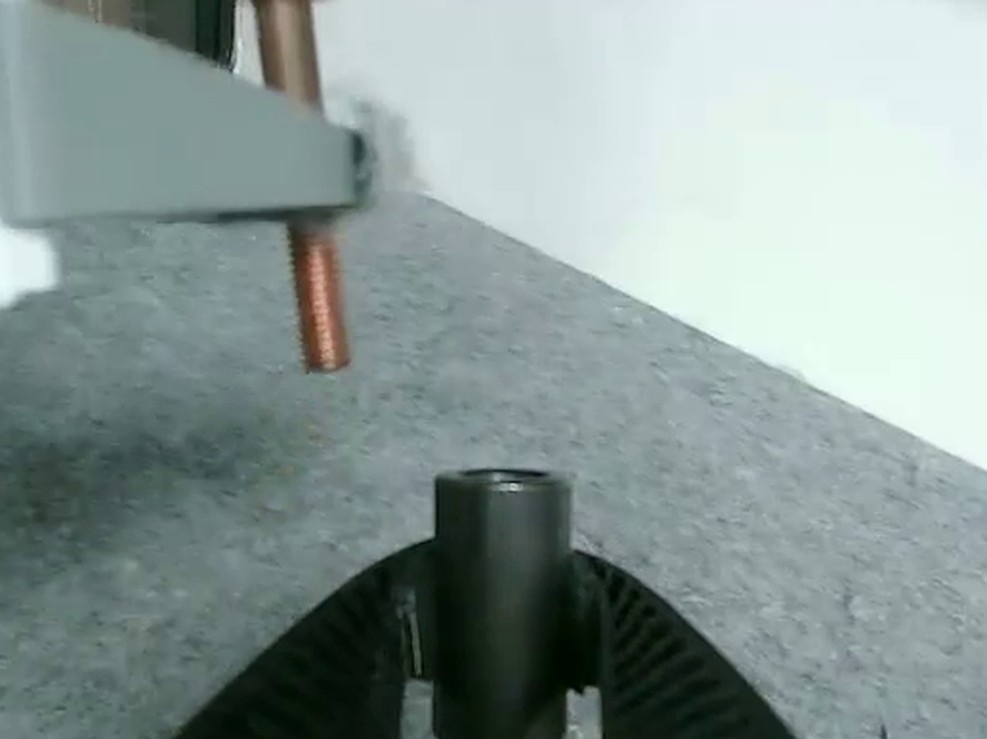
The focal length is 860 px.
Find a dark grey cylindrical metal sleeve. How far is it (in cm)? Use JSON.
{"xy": [504, 566], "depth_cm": 11.2}
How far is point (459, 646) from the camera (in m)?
0.114
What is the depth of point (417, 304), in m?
0.471
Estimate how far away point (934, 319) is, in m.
0.439
